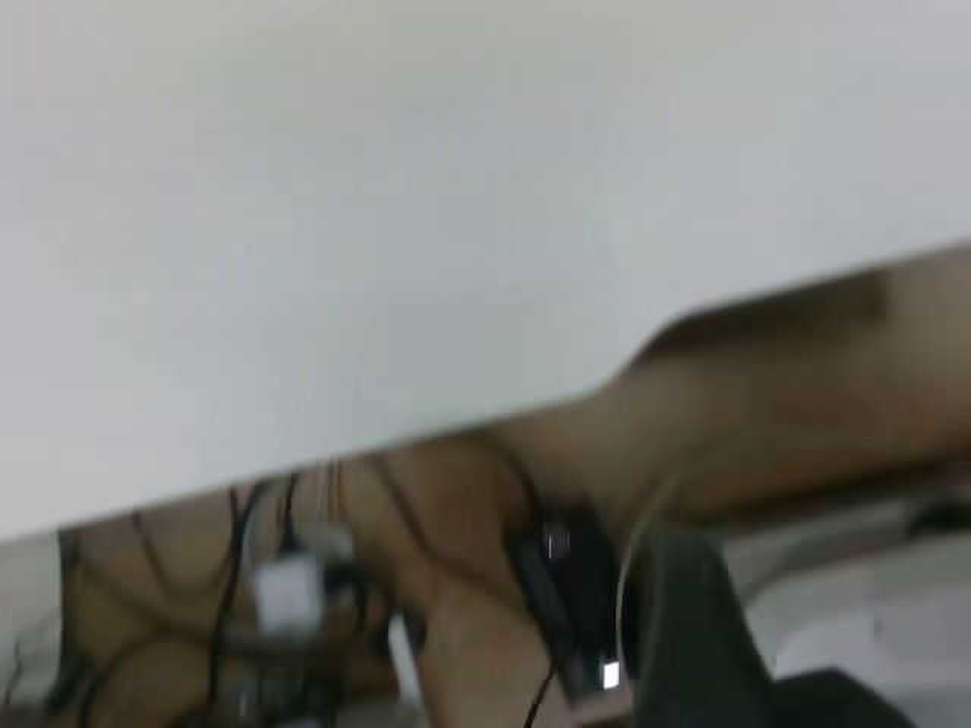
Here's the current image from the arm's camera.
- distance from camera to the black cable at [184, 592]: 992 mm
